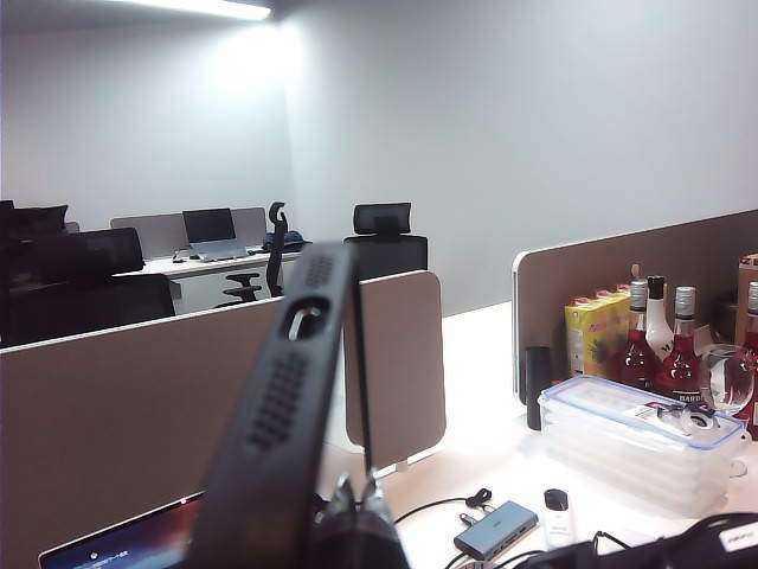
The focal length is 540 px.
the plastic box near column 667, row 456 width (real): 162 millimeters
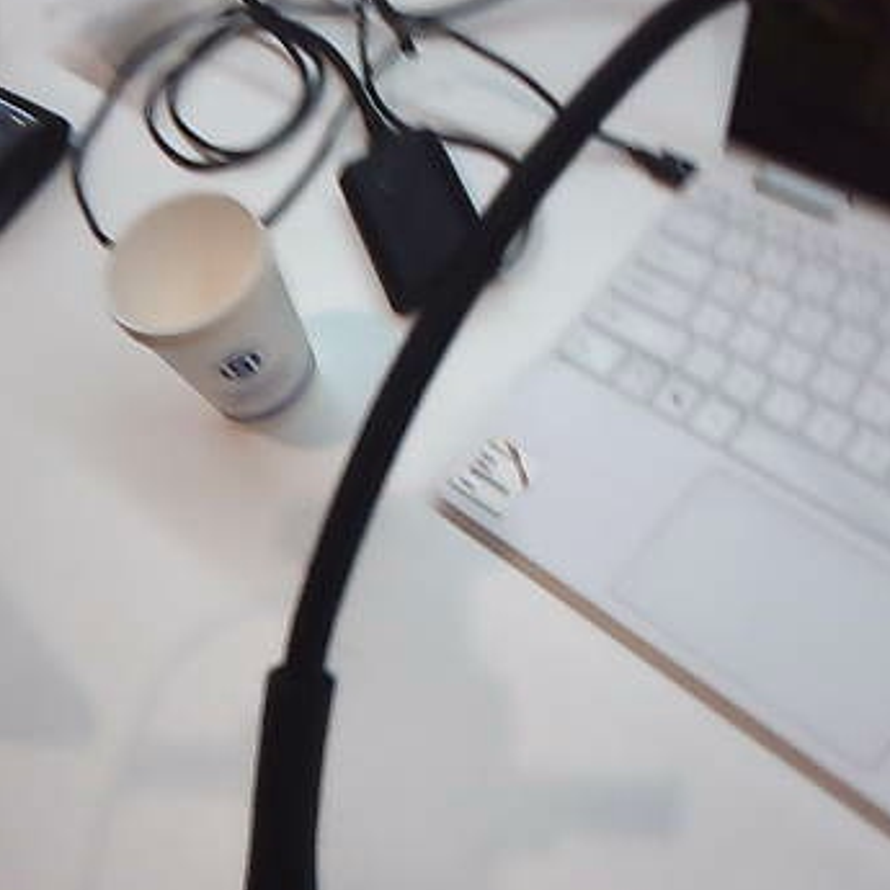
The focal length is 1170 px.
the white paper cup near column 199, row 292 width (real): 64 millimeters
